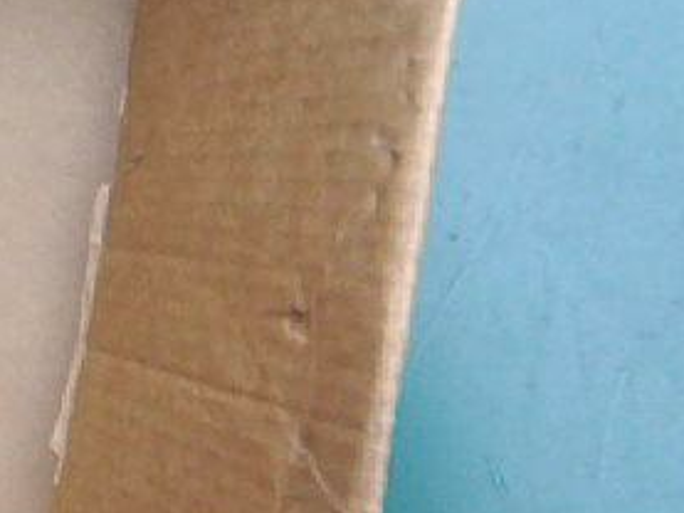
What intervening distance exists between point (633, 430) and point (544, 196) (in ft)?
0.182

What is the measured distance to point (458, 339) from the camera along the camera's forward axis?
0.904 ft

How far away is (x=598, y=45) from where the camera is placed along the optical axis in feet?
0.926

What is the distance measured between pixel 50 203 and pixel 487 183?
0.324ft

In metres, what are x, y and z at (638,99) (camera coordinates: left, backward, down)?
(-0.065, -0.281, -0.034)

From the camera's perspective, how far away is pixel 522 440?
0.900ft

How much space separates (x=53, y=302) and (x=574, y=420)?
120mm

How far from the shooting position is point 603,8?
0.283 metres

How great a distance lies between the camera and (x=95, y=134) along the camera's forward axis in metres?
0.274

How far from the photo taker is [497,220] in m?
0.278

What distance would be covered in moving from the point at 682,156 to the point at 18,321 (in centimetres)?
15.3

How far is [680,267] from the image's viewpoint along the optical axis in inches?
10.96

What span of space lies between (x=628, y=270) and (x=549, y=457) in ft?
0.148

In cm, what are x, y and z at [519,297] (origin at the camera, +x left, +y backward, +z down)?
(-3.9, -27.7, 0.9)

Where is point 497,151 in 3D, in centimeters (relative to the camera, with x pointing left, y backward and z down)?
(-3.4, -27.9, -2.3)

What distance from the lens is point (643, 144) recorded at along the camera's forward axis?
0.921 ft

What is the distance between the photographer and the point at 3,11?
10.72 inches
